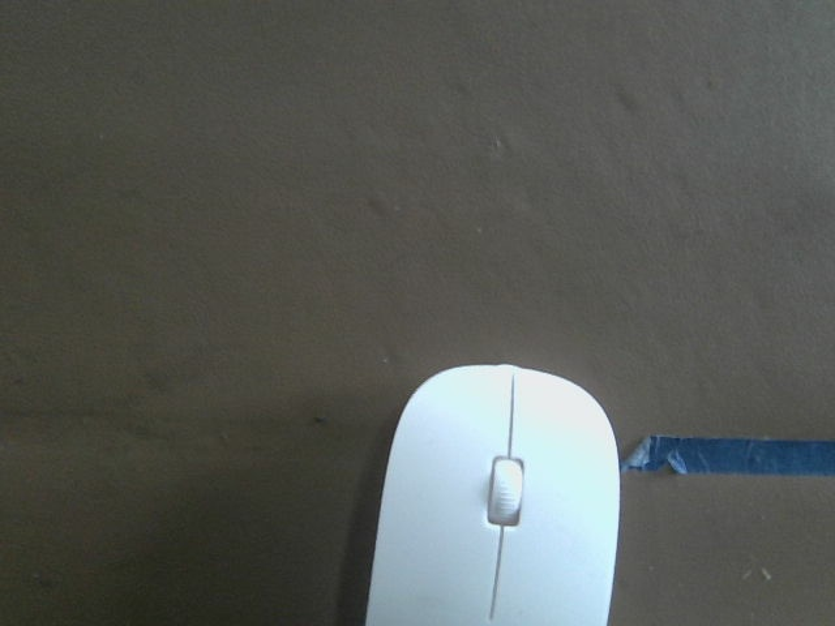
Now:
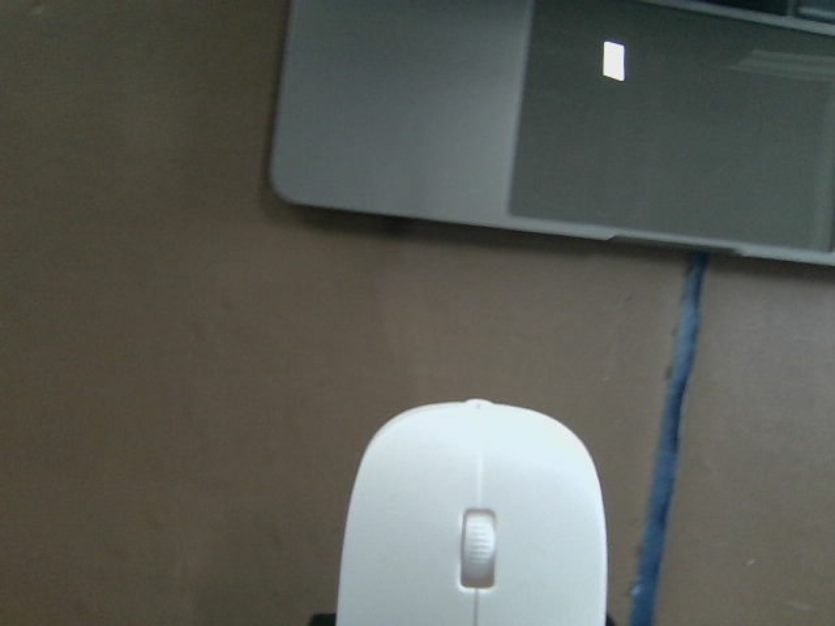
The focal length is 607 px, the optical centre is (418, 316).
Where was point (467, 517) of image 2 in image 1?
moved
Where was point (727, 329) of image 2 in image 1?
out of view
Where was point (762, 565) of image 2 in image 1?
out of view
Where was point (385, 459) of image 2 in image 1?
moved
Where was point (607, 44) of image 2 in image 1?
out of view
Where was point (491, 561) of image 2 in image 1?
moved
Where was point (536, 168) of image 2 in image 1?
out of view
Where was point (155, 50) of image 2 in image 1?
out of view
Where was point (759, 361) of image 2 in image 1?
out of view
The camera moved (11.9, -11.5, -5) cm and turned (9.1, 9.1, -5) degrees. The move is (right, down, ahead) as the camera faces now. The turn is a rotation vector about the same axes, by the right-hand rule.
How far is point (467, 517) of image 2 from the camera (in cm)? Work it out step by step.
Match in image 1: it moved, so can't triangulate
Depth by eye ~ 10.7 cm
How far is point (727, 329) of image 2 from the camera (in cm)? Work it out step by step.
Match in image 1: out of view, so can't triangulate
Depth by eye ~ 25.2 cm
